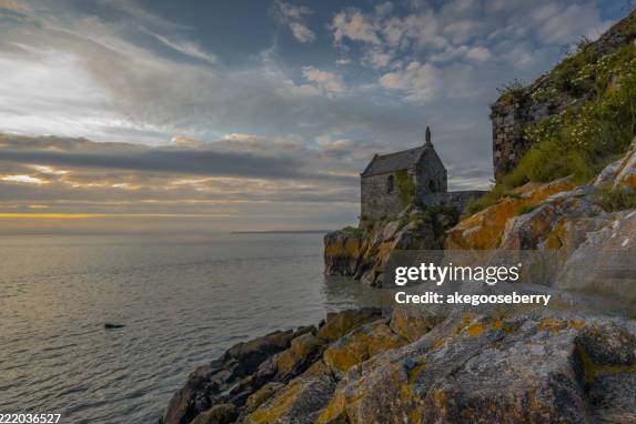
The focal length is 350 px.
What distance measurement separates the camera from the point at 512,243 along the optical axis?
6405 millimetres

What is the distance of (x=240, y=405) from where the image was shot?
10342 mm

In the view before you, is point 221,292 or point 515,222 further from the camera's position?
point 221,292

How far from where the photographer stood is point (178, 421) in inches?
404

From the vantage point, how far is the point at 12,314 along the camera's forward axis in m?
25.3

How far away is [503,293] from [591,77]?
11815 millimetres

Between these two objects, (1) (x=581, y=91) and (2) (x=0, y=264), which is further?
(2) (x=0, y=264)

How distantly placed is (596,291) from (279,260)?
62353 millimetres

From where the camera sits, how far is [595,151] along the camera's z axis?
29.5 feet

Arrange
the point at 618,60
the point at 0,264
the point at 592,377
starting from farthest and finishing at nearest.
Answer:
the point at 0,264, the point at 618,60, the point at 592,377

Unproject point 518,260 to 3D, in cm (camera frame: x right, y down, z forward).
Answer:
(348, 83, 608)

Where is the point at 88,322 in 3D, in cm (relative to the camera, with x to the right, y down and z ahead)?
(-1448, 696, 2245)

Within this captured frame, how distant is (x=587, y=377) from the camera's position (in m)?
2.91

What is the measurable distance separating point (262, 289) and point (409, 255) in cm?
1378

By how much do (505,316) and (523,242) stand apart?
2989 mm

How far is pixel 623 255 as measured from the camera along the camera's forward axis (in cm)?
401

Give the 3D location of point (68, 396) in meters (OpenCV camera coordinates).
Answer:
(-8.98, 6.65, 12.85)

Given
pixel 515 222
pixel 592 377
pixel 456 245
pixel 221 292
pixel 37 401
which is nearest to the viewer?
pixel 592 377

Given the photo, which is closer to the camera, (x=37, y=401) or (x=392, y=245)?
(x=37, y=401)

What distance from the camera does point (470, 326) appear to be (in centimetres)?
382

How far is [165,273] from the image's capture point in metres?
46.1

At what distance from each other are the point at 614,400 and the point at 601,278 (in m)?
1.83

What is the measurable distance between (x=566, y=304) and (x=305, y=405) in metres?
4.00
